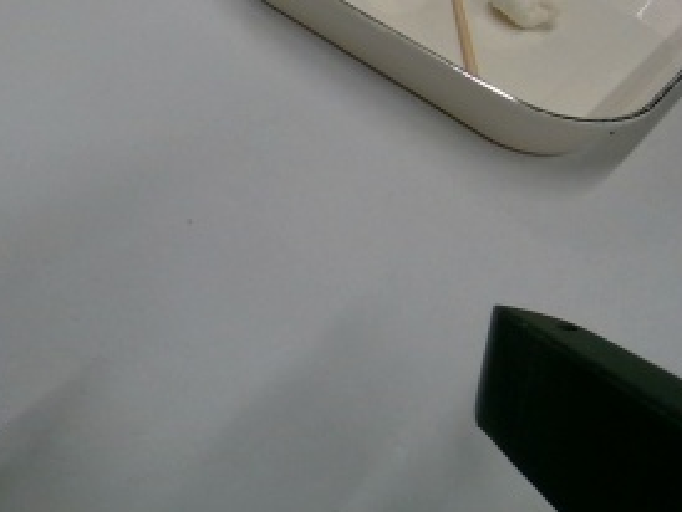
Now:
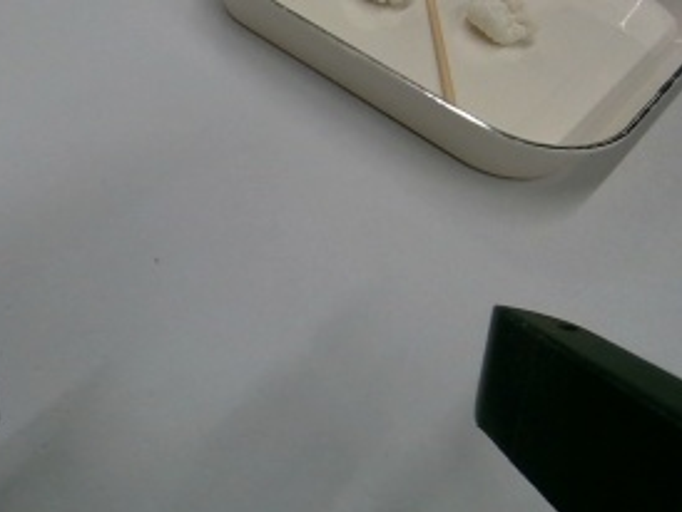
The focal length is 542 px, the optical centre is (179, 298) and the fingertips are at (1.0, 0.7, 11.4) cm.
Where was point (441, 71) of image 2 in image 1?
[465, 52]
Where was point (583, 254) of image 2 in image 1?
[607, 226]
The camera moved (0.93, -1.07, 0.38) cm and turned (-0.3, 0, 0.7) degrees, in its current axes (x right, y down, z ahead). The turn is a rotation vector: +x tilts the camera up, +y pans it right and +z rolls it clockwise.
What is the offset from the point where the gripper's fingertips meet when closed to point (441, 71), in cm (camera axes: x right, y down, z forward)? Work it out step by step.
Match in image 1: (465, 52)
Lens distortion: small
Corrected for the turn = (465, 52) rotated by (0.3, 0, -0.7) degrees = (463, 45)
Parallax in y = 45 - 71 = -26 px
Pixels from centre = 45 - 298 = -253 px
Depth = (focal length * move down - pixels from centre * move ahead) / parallax = (542 * (-1.07) - (-253) * 0.38) / (-26) = (-579.94 - (-96.14)) / (-26) = -483.8 / (-26) = 18.6 cm
Right of the camera: about 9.1 cm
Down from the camera: about -7.9 cm
Offset = (right, down, depth) - fingertips = (9.1, -7.9, 18.6) - (1.0, 0.7, 11.4) = (8.1, -8.6, 7.2) cm
Would the fingertips close on that exact spot? no
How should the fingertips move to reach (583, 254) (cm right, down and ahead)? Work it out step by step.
Match in image 1: (607, 226)
Lens distortion: small
Corrected for the turn = (607, 226) rotated by (0.3, 0, -0.7) degrees = (606, 218)
Parallax in y = 218 - 254 = -36 px
Pixels from centre = 218 - 298 = -80 px
Depth = (focal length * move down - pixels from centre * move ahead) / parallax = (542 * (-1.07) - (-80) * 0.38) / (-36) = (-579.94 - (-30.4)) / (-36) = -549.54 / (-36) = 15.3 cm
Right of the camera = (x - centre x) * depth / focal length = (583 - 179) * 15.3 / 542 = 11.4 cm
Down from the camera = (y - centre y) * depth / focal length = (254 - 298) * 15.3 / 542 = -1.2 cm
Offset = (right, down, depth) - fingertips = (11.4, -1.2, 15.3) - (1.0, 0.7, 11.4) = (10.4, -1.9, 3.9) cm
Would the fingertips close on that exact spot? no
